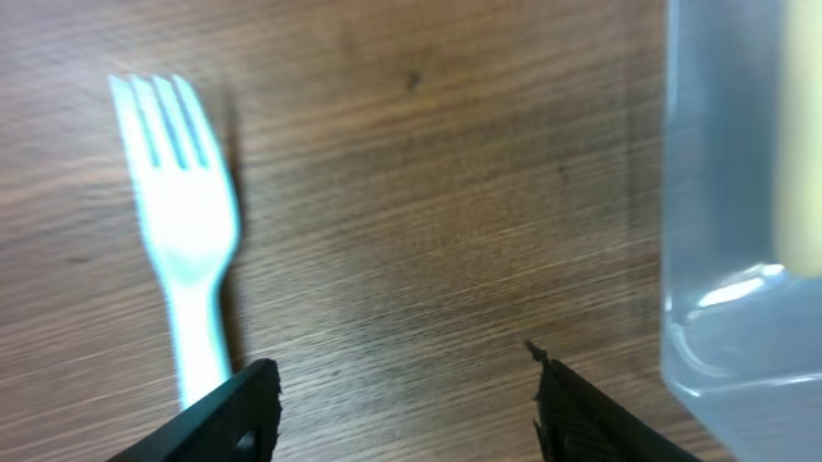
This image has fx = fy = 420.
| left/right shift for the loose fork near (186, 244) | Left by 6.7 cm |
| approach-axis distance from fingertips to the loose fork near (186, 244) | 3.9 cm |
